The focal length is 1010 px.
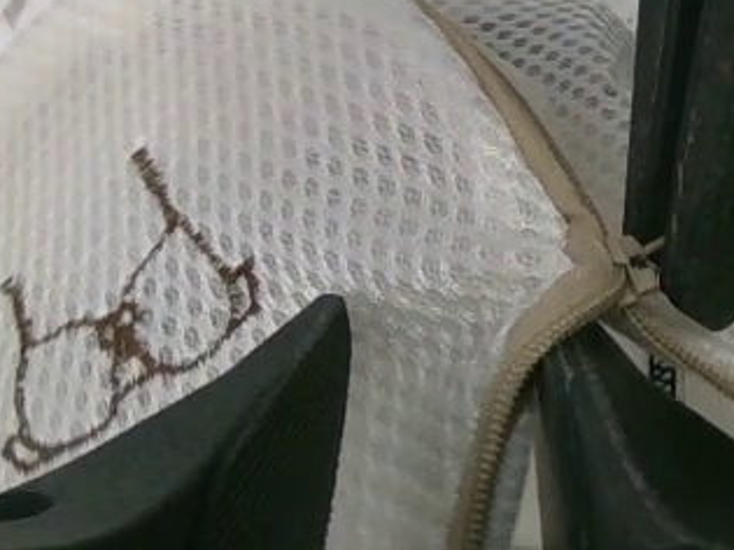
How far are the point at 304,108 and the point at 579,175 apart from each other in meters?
0.045

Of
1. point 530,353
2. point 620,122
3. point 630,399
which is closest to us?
point 630,399

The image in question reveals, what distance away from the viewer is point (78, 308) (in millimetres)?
180

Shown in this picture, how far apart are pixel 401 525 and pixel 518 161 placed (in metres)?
0.052

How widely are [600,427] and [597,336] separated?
0.092 ft

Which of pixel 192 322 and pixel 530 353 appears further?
pixel 192 322

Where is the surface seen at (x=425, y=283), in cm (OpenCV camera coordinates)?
(0.9, 0.1, 14.3)

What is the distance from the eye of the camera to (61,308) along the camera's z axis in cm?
18.2

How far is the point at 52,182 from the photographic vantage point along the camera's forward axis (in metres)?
0.188

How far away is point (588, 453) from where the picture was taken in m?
0.096

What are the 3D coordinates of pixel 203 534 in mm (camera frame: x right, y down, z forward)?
(-12, 20, 81)

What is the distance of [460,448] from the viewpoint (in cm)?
13.7

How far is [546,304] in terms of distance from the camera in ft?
0.426

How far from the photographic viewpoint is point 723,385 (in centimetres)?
12.7

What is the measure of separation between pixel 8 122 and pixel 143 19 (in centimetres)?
3.6

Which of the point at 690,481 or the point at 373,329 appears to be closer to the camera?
the point at 690,481

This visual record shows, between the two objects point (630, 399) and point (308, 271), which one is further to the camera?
point (308, 271)

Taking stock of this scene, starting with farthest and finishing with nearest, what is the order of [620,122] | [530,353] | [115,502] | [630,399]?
[620,122] > [530,353] > [630,399] > [115,502]

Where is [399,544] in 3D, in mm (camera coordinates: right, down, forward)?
(5, 37, 142)

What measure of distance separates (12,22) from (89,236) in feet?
0.595

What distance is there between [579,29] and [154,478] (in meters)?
0.112

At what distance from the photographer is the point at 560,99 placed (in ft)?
0.510

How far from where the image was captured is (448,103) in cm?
14.5
